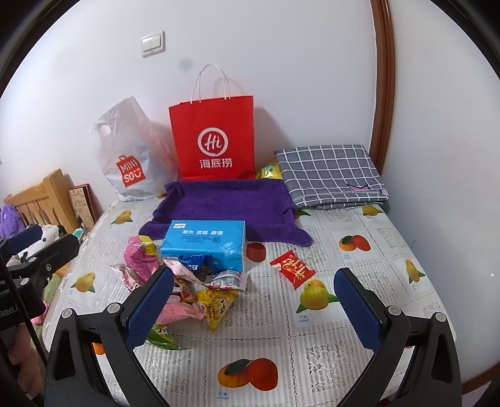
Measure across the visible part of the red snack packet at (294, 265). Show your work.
Physical span ≈ 3.9 cm
Edge pixels: (284, 275), (300, 260)
Span in pixels = √((300 − 284)² + (275 − 260)²) = 22 px
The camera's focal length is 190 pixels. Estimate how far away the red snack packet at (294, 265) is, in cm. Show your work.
Depth = focal length × physical span ÷ span in pixels = 190 × 3.9 ÷ 22 = 33.7 cm
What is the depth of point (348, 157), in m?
0.580
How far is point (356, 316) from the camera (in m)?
0.074
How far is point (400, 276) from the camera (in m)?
0.300
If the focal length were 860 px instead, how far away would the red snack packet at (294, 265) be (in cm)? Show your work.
Depth = focal length × physical span ÷ span in pixels = 860 × 3.9 ÷ 22 = 152.5 cm
